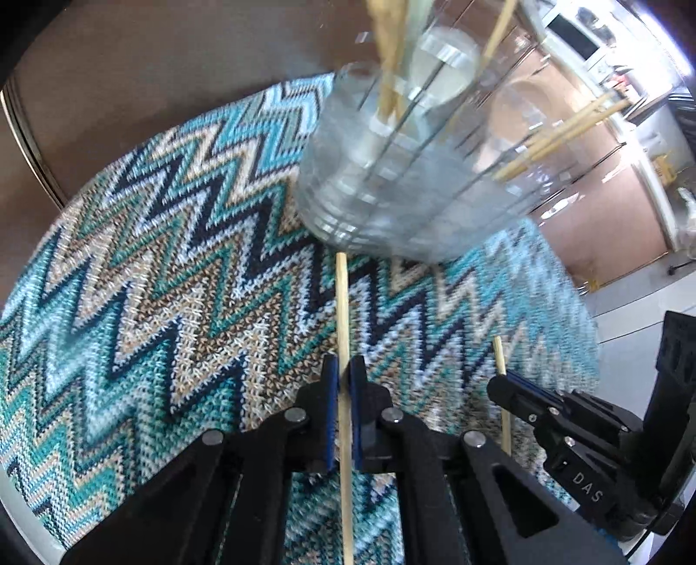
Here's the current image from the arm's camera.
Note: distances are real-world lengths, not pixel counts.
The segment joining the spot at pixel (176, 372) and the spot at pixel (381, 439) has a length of 10.0 cm.
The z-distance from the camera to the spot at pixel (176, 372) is 10.8 cm.
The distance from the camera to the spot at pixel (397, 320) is 16.2 cm.
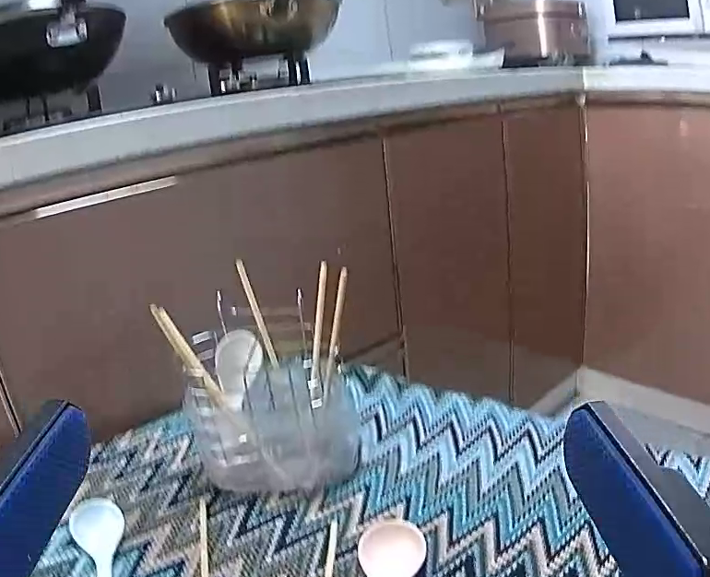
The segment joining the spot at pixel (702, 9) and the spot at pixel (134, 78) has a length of 147.5 cm.
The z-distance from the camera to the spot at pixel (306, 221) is 73.2 cm.
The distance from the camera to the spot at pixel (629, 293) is 118.4 cm.
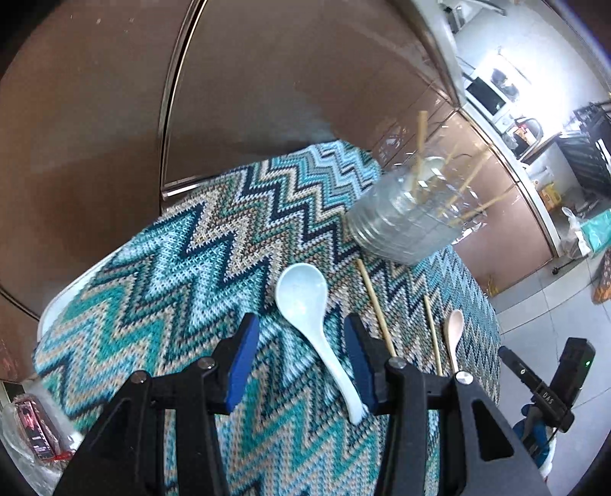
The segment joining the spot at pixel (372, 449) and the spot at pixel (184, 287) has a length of 21.5 cm.
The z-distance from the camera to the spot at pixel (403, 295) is 27.6 cm.
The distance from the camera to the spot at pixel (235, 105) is 20.0 cm.
